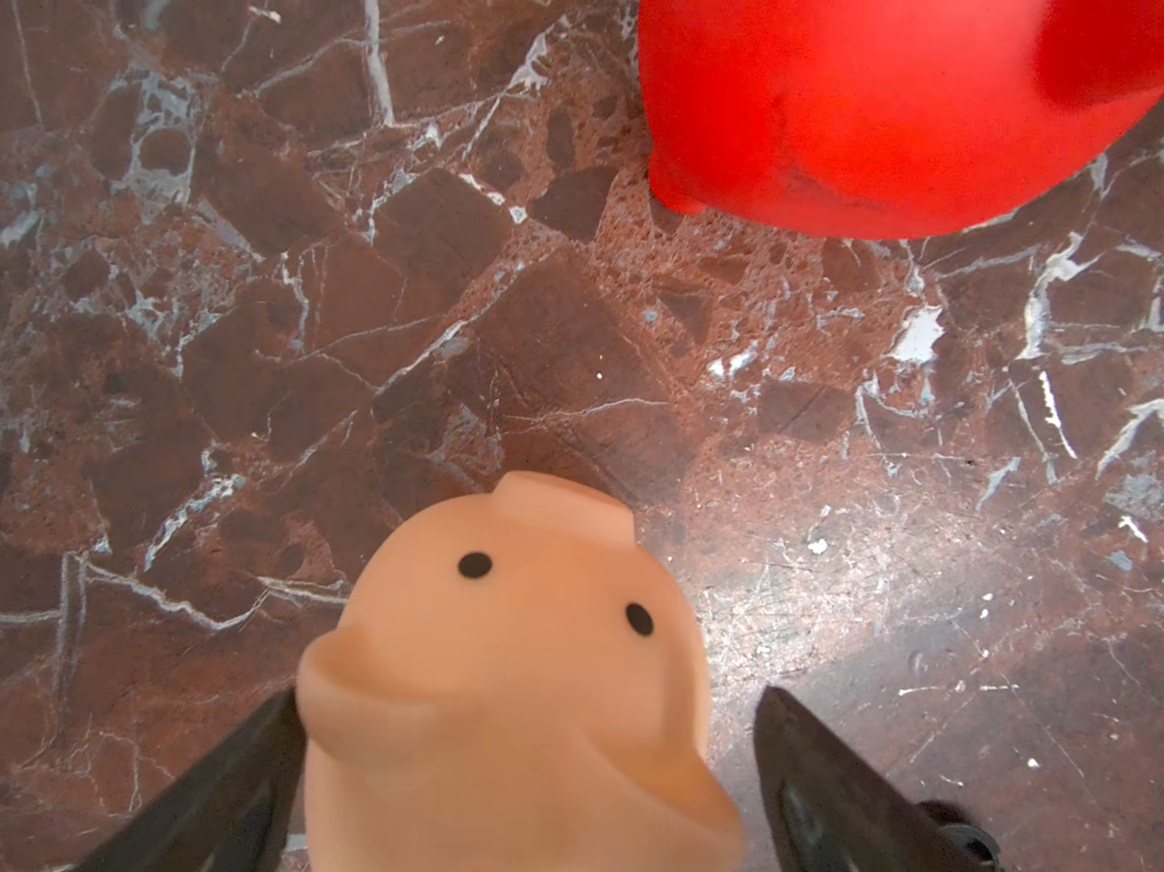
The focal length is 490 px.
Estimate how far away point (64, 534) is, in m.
0.199
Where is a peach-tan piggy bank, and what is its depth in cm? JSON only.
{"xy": [502, 687], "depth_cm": 8.8}
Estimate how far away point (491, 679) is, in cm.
8.9
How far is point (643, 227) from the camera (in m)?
0.177
